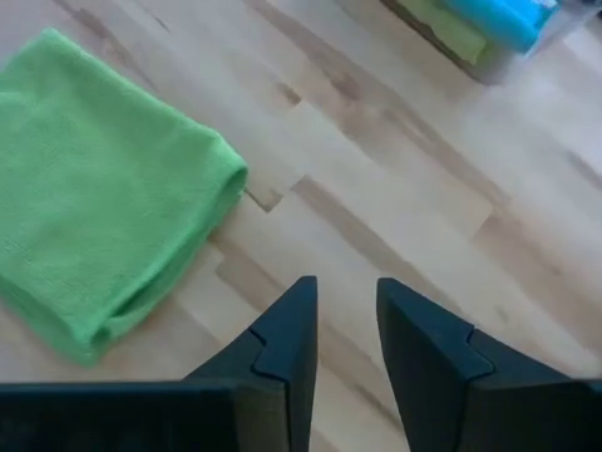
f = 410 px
pixel (157, 44) depth value: 32 centimetres
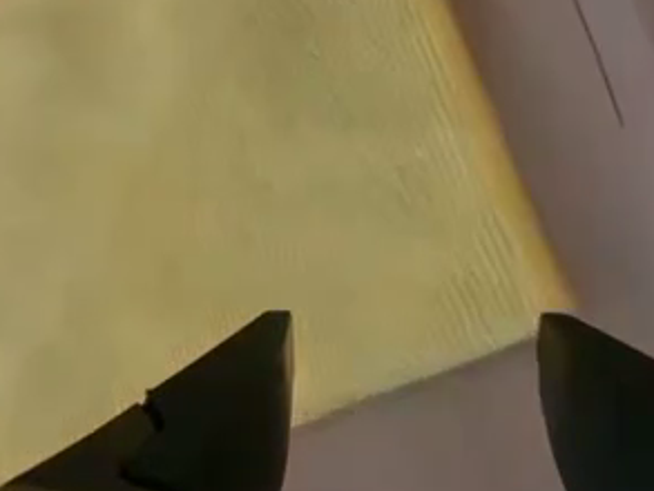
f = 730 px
pixel (592, 121) depth value: 15 centimetres
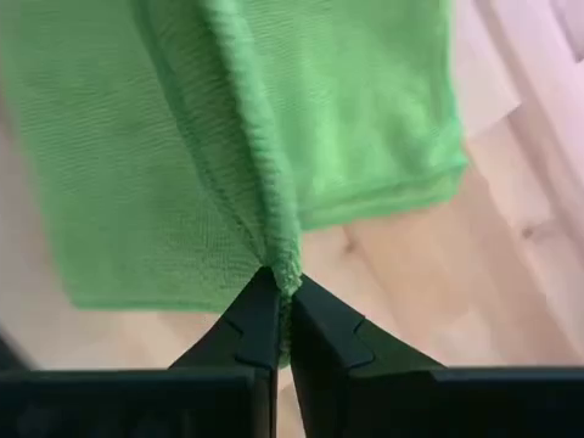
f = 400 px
pixel (579, 234) depth value: 28 centimetres
